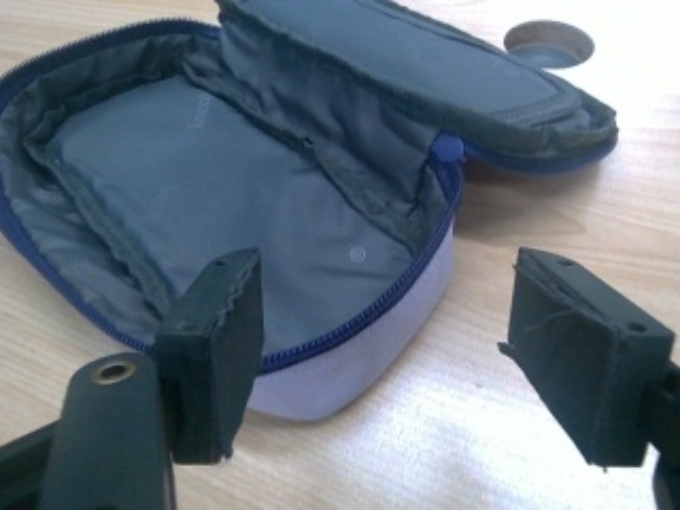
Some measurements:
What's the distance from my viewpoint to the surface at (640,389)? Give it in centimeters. About 6.9 cm.
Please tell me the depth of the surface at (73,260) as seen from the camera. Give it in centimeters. About 16.8 cm.
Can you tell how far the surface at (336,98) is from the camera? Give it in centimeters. About 21.0 cm.
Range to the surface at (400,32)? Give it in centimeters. About 22.9 cm.
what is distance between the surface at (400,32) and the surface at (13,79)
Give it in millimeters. About 185 mm.
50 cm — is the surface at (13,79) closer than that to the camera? Yep.
